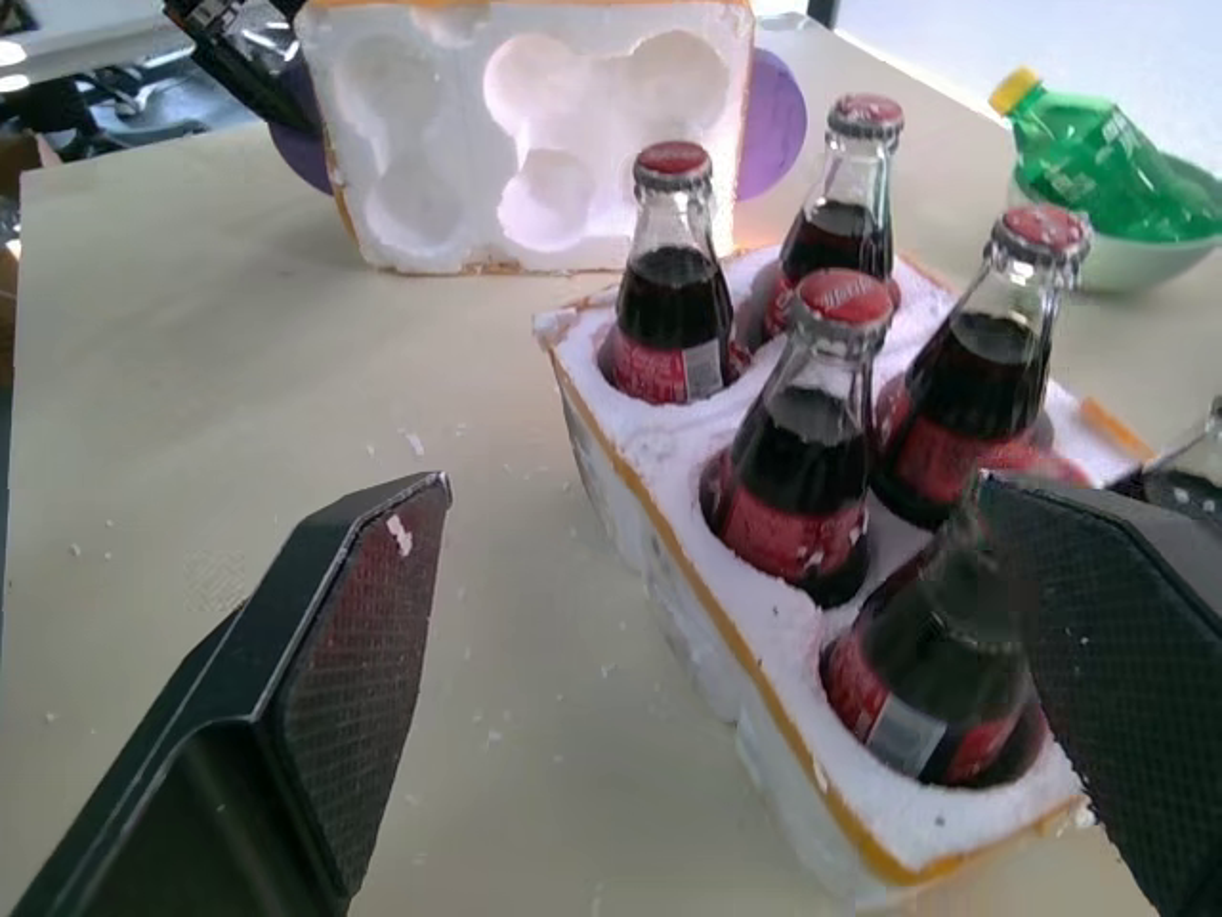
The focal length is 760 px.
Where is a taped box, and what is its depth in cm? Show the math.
Pixel: (526, 127)
Endpoints: (327, 137), (741, 137)
Span in pixels = 741 - 327 = 414 px
True span ≈ 24.8 cm
Depth = focal length · true span / span in pixels = 760 · 24.8 / 414 = 45.5 cm
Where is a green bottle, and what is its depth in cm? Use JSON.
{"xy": [1098, 153], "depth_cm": 47.3}
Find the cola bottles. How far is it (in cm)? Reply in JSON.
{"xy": [795, 470], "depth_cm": 21.9}
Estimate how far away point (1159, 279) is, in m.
0.494
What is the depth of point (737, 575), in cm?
23.5
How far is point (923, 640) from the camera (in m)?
0.174
